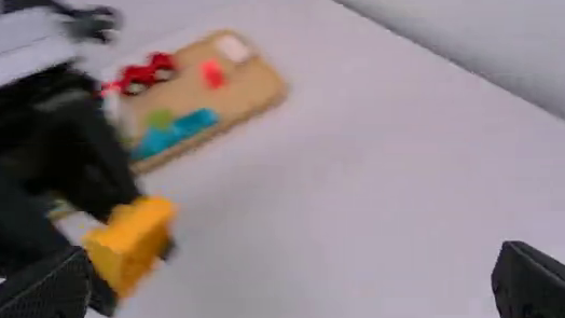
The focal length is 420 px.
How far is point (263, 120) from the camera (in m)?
0.533
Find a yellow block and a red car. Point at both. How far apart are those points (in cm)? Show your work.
Yellow block: pixel (124, 248), depth ≈ 16.6 cm
Red car: pixel (136, 78), depth ≈ 67.0 cm
Difference in the image plane ≈ 21.1 cm
Depth difference = 67.0 − 16.6 = 50.4 cm
Distance = √(difference in the image plane² + depth difference²) = √(21.1² + 50.4²) = 54.6 cm
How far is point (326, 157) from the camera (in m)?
0.450
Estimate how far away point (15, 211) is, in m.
0.171
